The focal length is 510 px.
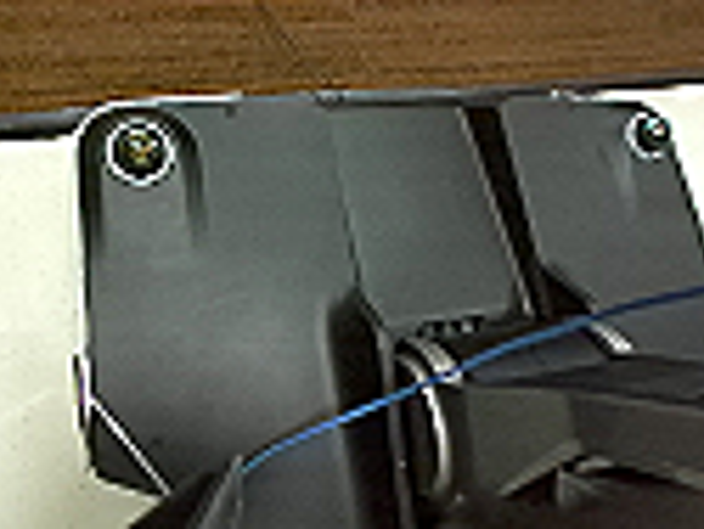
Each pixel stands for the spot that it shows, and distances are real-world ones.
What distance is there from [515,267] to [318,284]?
231mm

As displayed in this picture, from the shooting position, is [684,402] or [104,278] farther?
[104,278]

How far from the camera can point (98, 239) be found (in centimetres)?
39.4

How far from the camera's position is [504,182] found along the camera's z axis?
1.792 feet

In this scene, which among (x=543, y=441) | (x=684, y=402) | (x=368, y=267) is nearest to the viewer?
(x=684, y=402)

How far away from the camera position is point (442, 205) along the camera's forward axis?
1.745 feet

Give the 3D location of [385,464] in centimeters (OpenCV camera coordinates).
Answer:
(2.6, 15.7, 40.4)

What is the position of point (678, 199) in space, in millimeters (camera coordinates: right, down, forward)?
(366, -73, 603)

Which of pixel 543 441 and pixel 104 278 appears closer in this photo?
pixel 543 441

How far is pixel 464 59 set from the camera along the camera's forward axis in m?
0.896

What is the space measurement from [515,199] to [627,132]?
168mm

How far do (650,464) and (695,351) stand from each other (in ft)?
1.274

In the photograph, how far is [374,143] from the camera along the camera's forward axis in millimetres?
522

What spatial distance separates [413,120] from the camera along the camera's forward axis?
544mm

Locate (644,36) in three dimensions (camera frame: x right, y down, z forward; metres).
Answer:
(0.581, -0.455, 1.063)

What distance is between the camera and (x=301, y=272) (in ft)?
1.423

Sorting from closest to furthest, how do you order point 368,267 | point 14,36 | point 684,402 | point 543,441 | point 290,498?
point 684,402 < point 543,441 < point 290,498 < point 368,267 < point 14,36

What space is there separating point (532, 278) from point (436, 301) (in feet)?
0.340

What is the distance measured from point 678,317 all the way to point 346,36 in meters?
0.612

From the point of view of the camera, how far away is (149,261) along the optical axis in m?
0.403

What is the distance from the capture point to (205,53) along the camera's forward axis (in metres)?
0.741

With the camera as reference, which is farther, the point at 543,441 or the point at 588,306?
the point at 588,306

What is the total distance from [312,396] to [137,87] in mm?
530
